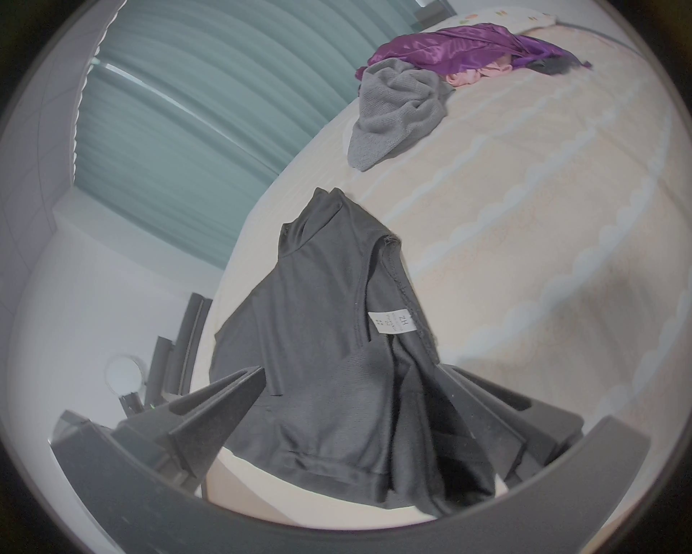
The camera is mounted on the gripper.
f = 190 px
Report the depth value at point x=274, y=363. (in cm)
Roughly 23.1cm from the viewpoint.
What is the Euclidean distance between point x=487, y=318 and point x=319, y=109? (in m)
roughly 1.559m
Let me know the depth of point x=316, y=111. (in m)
It's about 1.054m away.
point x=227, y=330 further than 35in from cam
no
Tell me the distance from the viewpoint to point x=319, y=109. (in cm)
I'd estimate 104.5cm.
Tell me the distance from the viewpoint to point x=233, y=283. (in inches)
25.3in or so.
